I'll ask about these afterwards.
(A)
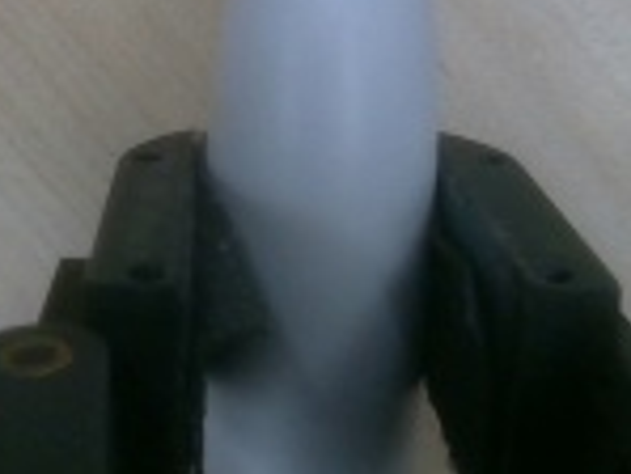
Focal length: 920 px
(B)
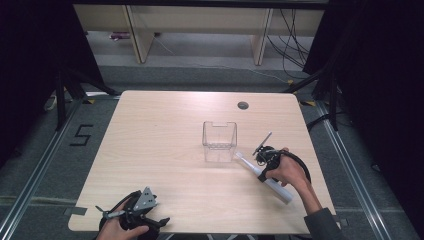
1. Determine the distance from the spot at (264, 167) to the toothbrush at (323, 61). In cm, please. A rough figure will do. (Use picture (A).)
1
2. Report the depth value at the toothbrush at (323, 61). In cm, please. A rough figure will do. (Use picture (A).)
8
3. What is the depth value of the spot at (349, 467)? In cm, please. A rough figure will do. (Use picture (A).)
9
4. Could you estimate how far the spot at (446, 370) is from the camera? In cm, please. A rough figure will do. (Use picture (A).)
9
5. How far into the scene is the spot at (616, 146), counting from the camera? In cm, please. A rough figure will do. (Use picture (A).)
12
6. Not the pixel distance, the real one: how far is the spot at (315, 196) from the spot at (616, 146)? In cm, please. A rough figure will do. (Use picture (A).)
6
